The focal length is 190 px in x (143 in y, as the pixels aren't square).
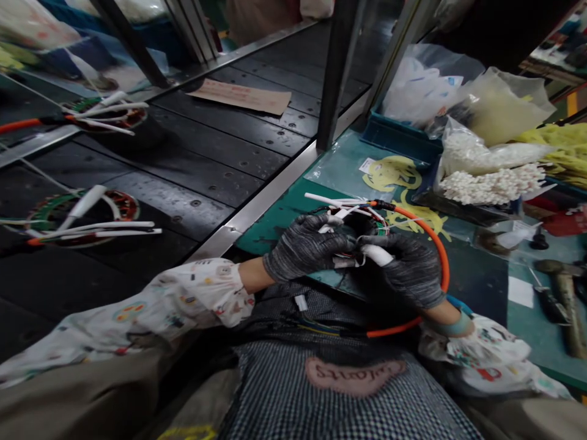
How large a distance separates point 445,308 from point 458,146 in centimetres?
31.7

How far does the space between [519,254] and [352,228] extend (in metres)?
0.374

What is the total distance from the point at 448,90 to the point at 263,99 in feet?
1.431

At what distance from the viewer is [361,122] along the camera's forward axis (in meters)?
0.496

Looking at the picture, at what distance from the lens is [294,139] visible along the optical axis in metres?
0.475

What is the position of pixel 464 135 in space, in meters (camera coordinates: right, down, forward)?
(0.272, -0.179, 0.266)

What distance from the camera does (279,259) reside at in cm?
27.0

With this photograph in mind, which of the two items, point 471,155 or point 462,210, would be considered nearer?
point 471,155

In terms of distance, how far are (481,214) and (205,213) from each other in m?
0.557

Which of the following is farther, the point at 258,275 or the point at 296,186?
the point at 296,186

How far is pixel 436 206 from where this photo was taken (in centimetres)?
37.9

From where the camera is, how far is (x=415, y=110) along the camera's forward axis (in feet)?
1.170

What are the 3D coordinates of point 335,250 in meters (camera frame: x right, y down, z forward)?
(0.054, 0.052, 0.238)

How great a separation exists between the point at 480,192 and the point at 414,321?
0.991ft

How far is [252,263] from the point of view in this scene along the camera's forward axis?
0.957ft

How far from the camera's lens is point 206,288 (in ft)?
0.823

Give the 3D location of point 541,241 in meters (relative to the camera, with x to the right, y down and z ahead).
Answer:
(0.544, 0.064, 0.338)

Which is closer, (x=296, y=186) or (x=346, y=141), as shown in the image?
(x=296, y=186)

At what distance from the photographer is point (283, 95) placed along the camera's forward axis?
53.7cm

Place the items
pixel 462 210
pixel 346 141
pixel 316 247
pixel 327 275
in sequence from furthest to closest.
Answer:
pixel 346 141 > pixel 462 210 > pixel 327 275 > pixel 316 247

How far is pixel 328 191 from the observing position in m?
0.405

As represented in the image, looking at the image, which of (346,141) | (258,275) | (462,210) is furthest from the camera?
(346,141)

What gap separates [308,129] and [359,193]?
10.64 inches
